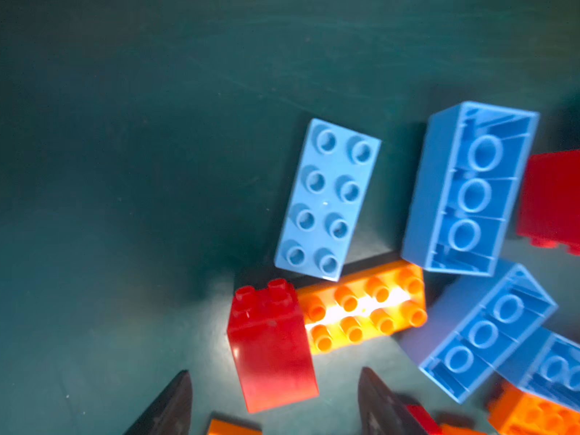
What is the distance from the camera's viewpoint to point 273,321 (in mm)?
95

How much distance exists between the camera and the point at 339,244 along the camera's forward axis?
11.7cm

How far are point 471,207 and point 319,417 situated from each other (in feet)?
0.45

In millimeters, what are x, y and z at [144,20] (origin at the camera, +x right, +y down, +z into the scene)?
(-60, -75, 100)

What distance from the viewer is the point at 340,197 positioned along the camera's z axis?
110 mm

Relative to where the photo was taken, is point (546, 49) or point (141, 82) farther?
point (546, 49)

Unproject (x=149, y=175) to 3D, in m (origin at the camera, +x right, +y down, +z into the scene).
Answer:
(-0.065, -0.018, 0.109)

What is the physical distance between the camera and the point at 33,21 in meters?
0.10

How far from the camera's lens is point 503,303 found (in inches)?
4.98

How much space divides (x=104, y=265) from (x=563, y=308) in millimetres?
259

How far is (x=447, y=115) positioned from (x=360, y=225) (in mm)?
57

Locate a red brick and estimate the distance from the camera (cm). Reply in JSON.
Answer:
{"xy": [270, 350], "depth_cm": 9.5}

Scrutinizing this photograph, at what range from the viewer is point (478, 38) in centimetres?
12.0

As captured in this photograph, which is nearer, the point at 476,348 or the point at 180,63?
the point at 180,63

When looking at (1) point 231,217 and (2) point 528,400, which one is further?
(2) point 528,400

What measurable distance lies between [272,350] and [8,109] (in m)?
0.14

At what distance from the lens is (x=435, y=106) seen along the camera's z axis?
0.402ft

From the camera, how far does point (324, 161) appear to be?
11.0 centimetres
